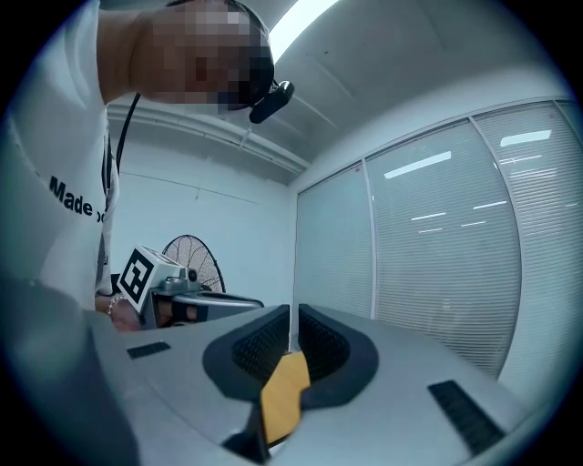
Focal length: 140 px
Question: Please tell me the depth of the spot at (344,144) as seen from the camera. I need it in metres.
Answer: 1.51 m

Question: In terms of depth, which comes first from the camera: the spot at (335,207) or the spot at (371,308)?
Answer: the spot at (371,308)

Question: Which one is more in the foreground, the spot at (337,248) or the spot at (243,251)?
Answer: the spot at (337,248)

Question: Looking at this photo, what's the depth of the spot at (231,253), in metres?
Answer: 1.70 m

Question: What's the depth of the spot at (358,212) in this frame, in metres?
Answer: 1.30 m

